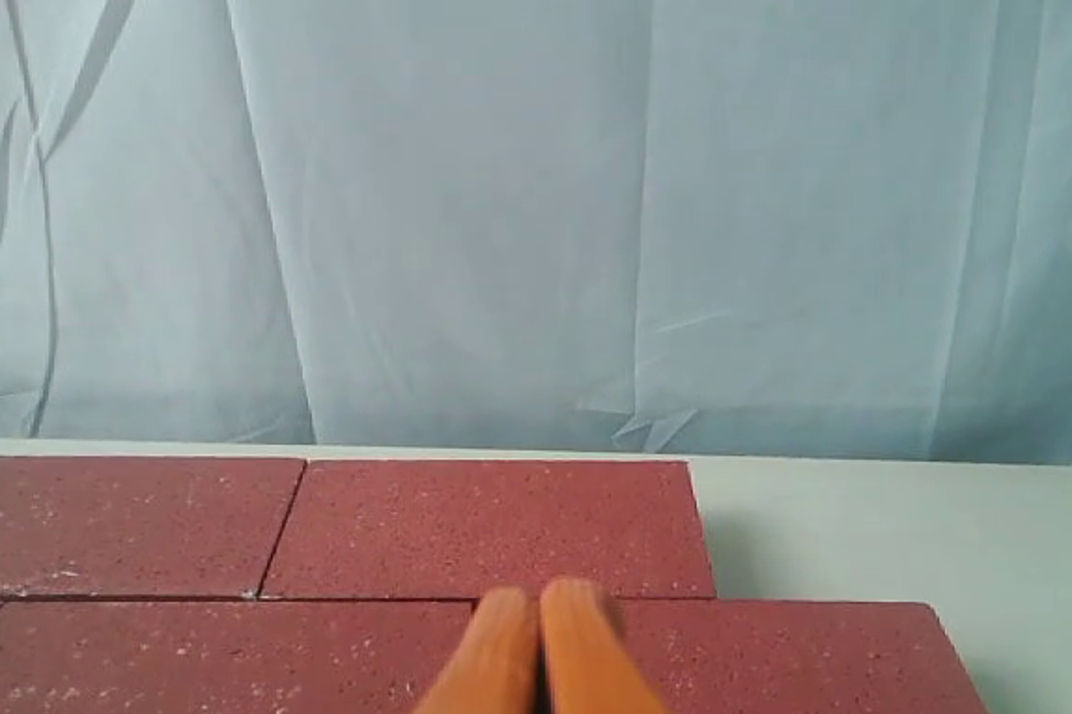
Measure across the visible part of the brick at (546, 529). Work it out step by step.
Real size: about 23.5 cm
Edges: (286, 529), (701, 529)
Size in the image = 701 - 286 = 415 px
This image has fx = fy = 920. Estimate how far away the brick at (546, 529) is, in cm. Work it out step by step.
Distance from the camera = focal length * real size / size in the image = 920 * 23.5 / 415 = 52.1 cm
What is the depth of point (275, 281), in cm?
66.3
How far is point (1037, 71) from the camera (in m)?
0.536
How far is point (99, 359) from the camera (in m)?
0.715
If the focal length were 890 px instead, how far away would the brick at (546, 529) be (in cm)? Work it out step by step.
Distance from the camera = focal length * real size / size in the image = 890 * 23.5 / 415 = 50.4 cm
